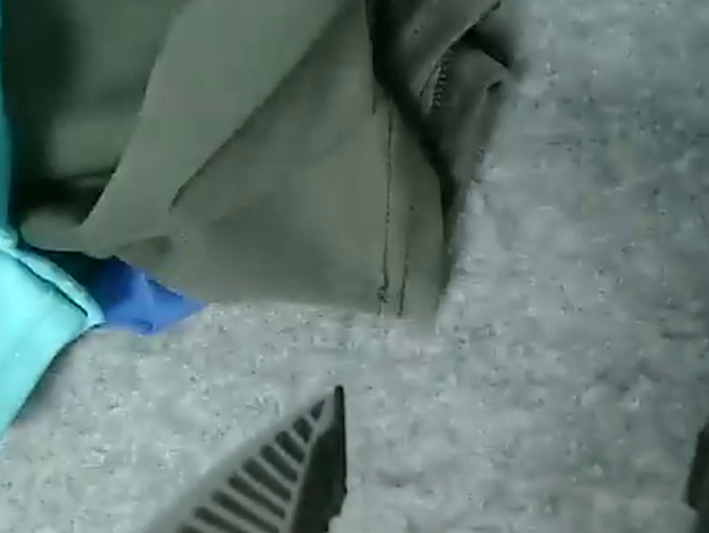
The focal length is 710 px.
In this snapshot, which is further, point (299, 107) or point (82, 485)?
point (82, 485)

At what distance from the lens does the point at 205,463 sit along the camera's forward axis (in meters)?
0.218

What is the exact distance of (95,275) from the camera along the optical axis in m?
0.194

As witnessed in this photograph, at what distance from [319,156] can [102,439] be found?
0.112 metres

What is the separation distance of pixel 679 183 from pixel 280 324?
4.78 inches

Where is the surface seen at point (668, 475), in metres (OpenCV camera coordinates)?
(0.106, 0.071, 0.235)

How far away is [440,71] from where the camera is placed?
18.5 centimetres

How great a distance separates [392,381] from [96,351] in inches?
3.37

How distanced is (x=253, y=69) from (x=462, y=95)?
0.067 meters

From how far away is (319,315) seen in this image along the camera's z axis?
207 millimetres

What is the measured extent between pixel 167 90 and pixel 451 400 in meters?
0.130

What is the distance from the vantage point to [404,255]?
18.7 cm

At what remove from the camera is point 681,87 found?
0.192 metres

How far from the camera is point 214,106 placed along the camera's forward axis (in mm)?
139

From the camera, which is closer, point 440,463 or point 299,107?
point 299,107

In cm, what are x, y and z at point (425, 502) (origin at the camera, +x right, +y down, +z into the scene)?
(2.3, 7.7, 23.2)

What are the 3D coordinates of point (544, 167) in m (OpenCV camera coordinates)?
(0.054, -0.028, 0.200)

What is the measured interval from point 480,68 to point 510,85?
0.043ft

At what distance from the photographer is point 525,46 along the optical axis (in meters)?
0.189

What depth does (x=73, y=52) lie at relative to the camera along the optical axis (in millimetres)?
162
